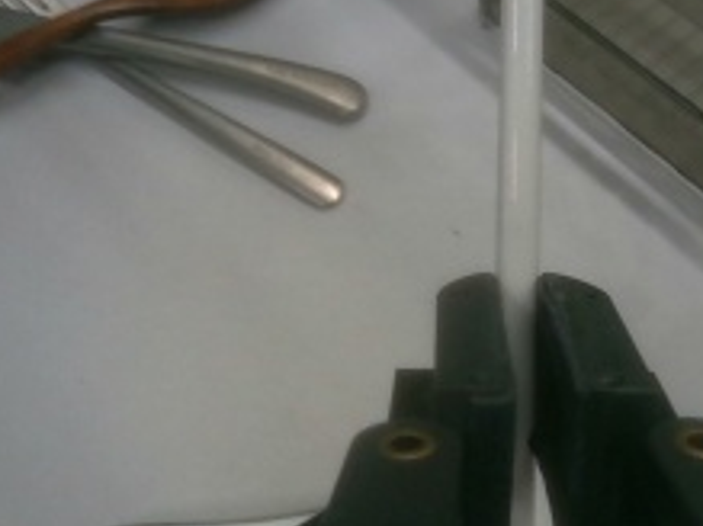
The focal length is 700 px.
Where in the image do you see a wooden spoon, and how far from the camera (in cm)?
[65, 20], 28.5 cm

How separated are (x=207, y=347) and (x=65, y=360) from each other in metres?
0.04

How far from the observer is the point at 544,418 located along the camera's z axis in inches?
3.14

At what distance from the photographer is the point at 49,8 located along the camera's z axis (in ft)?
1.01

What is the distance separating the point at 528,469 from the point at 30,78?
272 mm

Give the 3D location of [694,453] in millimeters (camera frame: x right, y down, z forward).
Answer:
(32, 18, 60)

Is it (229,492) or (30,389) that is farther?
(30,389)

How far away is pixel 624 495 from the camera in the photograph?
2.66 inches

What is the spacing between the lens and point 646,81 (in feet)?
0.71

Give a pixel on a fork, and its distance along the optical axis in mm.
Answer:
[146,81], 282 mm

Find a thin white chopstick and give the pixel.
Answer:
(515, 91)

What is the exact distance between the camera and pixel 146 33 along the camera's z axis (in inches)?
11.42

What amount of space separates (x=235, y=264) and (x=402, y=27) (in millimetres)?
119

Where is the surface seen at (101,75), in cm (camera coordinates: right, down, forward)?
(-9.6, -7.3, 29.1)

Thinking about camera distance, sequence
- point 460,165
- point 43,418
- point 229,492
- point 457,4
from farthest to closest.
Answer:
point 457,4 > point 460,165 > point 43,418 > point 229,492

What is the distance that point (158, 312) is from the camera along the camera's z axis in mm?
238

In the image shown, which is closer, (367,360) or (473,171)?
(367,360)

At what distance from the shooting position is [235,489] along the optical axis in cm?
20.7

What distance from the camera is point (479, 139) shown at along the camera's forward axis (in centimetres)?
25.1

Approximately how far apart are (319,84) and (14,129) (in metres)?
0.12
